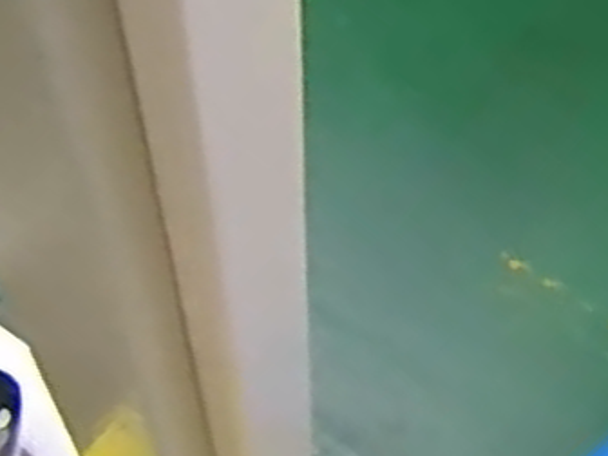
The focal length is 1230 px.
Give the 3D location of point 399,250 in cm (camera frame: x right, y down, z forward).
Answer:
(6.0, 1.5, 77.0)

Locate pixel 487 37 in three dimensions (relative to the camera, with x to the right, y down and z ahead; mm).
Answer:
(112, -115, 762)

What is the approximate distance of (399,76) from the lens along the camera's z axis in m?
0.77

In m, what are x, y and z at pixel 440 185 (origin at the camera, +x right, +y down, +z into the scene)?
(0.085, -0.026, 0.769)

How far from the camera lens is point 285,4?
0.587ft

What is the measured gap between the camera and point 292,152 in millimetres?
210

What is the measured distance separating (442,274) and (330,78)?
14.0 cm

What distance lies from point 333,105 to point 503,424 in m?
0.28

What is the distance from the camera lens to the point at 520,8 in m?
0.76

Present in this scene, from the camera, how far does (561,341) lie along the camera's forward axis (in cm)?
57.4

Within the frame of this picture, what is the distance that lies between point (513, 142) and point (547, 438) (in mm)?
259

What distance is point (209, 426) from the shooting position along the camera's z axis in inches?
10.99

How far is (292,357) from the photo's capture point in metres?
0.28

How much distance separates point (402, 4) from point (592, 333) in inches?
10.72

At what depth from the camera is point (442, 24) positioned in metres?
0.76

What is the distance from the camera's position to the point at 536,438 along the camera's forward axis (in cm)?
55.0
